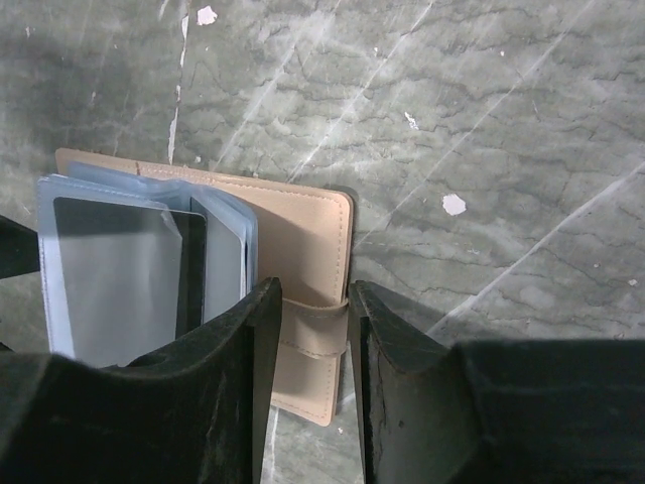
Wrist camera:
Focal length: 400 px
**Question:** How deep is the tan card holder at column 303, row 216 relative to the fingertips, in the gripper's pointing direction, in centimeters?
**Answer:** 1.9

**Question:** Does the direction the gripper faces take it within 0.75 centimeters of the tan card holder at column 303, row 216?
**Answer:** no

